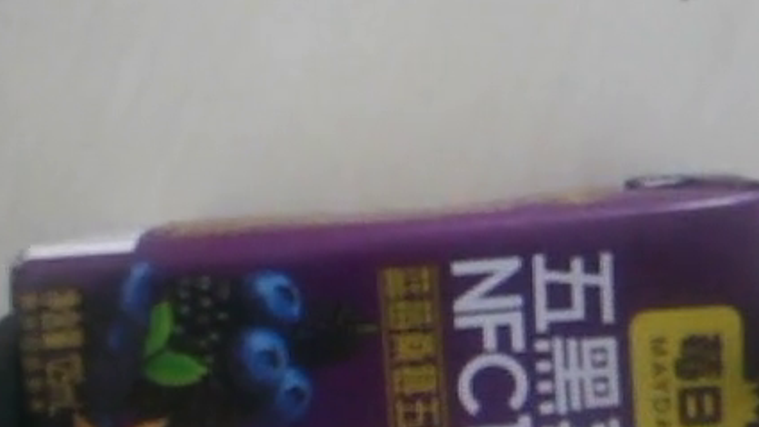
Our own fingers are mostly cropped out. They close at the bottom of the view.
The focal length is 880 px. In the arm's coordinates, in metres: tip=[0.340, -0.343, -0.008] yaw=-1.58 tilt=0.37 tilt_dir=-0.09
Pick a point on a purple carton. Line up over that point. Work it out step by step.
Purple carton: at (497, 418)
Where the gripper would land: (424, 413)
Offset right in the image ≈ 0.005 m
Offset up in the image ≈ 0.008 m
Image right, in the arm's axes = (cos(yaw), sin(yaw)) = (cos(-1.58), sin(-1.58)) = (-0.009, -1.000)
Image up, in the arm's axes = (-sin(yaw), cos(yaw)) = (1.000, -0.009)
Move = offset right × image right + offset up × image up = 0.005 × (-0.009, -1.000) + 0.008 × (1.000, -0.009) = (0.008, -0.005) m
Goal = tip + move = (0.340, -0.343) + (0.008, -0.005) = (0.348, -0.348) m
Distance to move = √(0.008² + (-0.005)²) = 0.009 m
Lined up before moving (within 0.02 m)? 0.009 < 0.02, so yes
